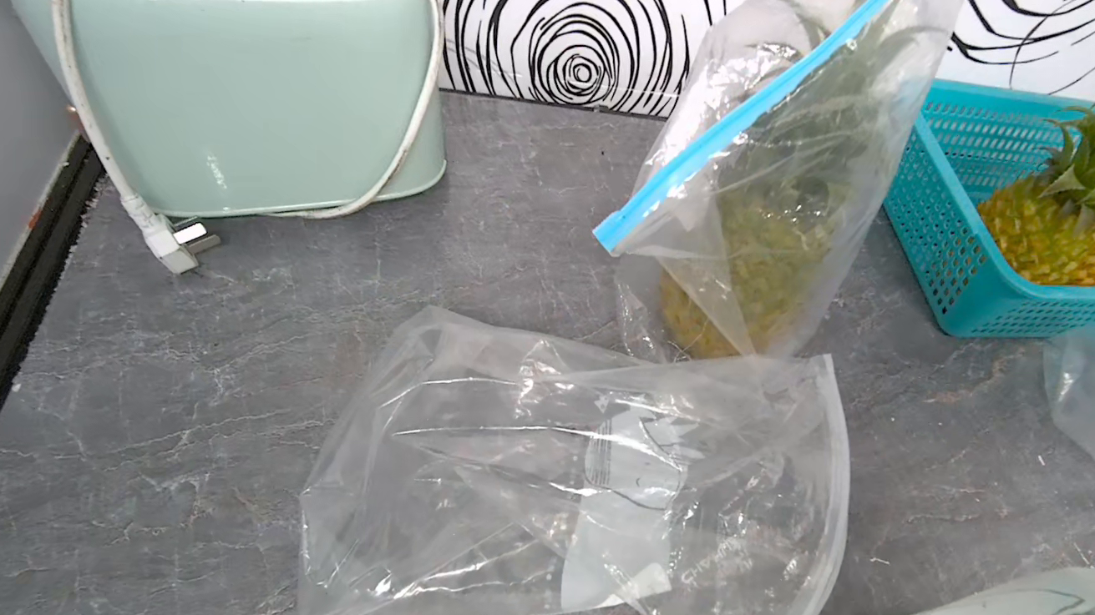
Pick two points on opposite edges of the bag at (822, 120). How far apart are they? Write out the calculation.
Actual span ≈ 13.0 cm
Edges: (700, 51), (898, 163)
Span in the image = √((898 - 700)² + (163 - 51)²) = 227 px
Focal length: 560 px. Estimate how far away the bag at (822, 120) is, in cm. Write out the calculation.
Distance = focal length · actual span / span in the image = 560 · 13.0 / 227 = 32.1 cm
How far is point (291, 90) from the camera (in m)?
0.359
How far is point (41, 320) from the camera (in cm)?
38.1
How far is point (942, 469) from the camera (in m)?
0.470
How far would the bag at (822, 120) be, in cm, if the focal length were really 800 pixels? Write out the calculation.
Distance = focal length · actual span / span in the image = 800 · 13.0 / 227 = 45.8 cm
